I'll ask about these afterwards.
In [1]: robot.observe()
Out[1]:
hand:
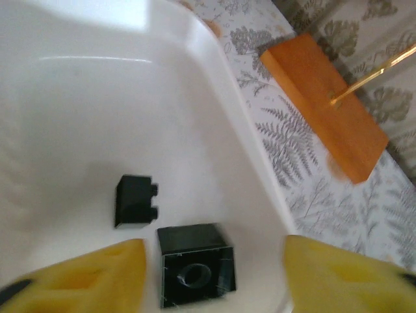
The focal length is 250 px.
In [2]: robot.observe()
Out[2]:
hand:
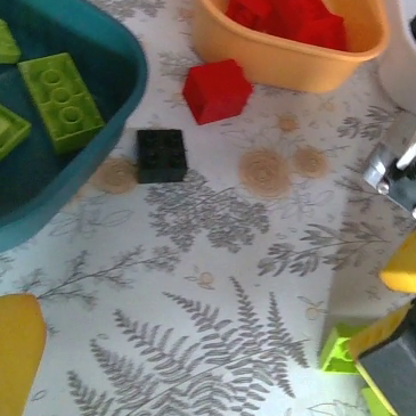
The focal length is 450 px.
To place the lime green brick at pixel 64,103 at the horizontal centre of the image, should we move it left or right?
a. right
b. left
a

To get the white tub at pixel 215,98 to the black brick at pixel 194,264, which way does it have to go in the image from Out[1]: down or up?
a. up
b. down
b

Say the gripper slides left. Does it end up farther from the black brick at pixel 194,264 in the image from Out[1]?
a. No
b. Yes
a

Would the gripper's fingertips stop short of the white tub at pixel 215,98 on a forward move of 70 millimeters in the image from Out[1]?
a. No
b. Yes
b

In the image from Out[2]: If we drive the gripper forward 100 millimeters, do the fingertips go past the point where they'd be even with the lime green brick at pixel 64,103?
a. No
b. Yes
a

